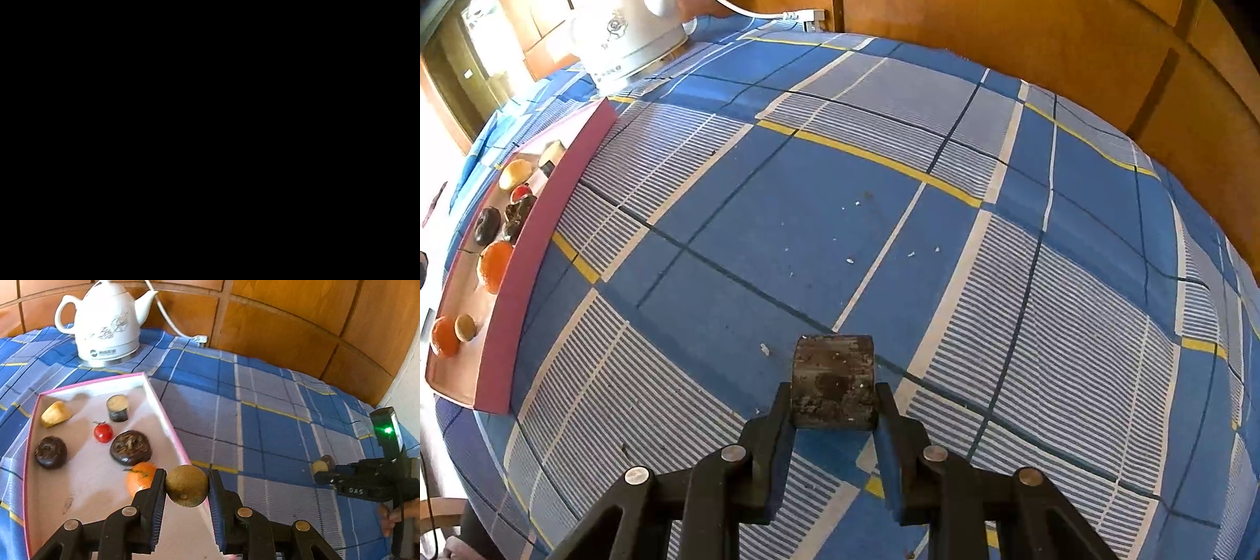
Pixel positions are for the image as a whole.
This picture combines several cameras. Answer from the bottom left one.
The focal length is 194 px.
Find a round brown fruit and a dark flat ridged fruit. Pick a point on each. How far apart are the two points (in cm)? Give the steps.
Round brown fruit: at (185, 490), depth ~ 10.0 cm
Dark flat ridged fruit: at (130, 447), depth ~ 21.0 cm
Difference across the image ~ 6.2 cm
Depth difference = 21.0 - 10.0 = 11.0 cm
Total distance = sqrt(difference across the image**2 + depth difference**2) = sqrt(6.2**2 + 11.0**2) = 12.6 cm
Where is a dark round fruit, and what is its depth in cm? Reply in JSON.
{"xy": [51, 453], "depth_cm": 18.9}
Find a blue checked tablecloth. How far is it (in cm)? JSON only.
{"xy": [265, 405], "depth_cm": 35.8}
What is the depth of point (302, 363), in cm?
50.3
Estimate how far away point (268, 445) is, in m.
0.288
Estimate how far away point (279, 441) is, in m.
0.297
